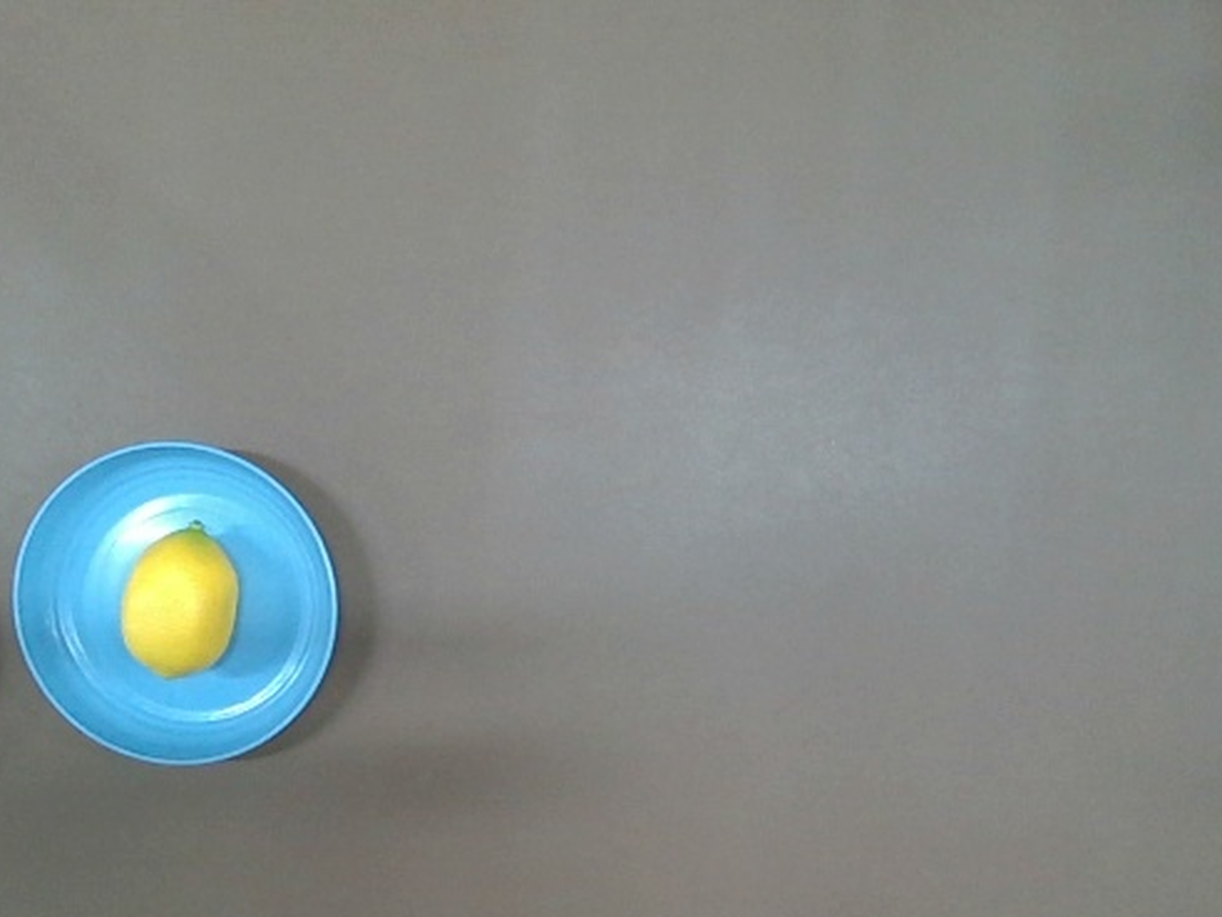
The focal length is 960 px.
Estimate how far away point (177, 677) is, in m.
0.582
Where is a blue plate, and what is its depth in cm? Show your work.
Location: (145, 490)
Endpoints: (16, 603), (339, 603)
Size in the image = 339 - 16 = 323 px
Physical size: about 20.2 cm
Distance from the camera = focal length * physical size / size in the image = 960 * 20.2 / 323 = 60.0 cm
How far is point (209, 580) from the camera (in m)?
0.564
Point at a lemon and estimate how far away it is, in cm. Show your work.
Location: (180, 602)
Endpoints: (180, 530), (180, 677)
Size in the image = 677 - 530 = 147 px
Physical size: about 8.7 cm
Distance from the camera = focal length * physical size / size in the image = 960 * 8.7 / 147 = 56.8 cm
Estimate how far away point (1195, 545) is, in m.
0.606
